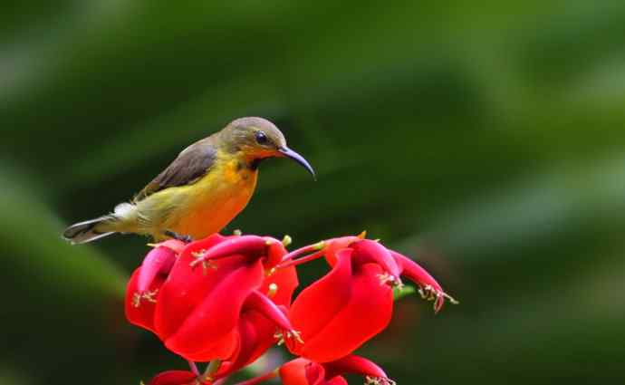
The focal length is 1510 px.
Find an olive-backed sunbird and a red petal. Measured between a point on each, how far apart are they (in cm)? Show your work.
Olive-backed sunbird: at (196, 186), depth ≈ 70.4 cm
Red petal: at (351, 317), depth ≈ 50.3 cm
Difference across the image ≈ 8.1 cm
Depth difference = 70.4 - 50.3 = 20.1 cm
Distance = √(difference across the image² + depth difference²) = √(8.1² + 20.1²) = 21.7 cm
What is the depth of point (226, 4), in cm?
70.7
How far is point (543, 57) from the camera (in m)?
0.759
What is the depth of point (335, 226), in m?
0.758
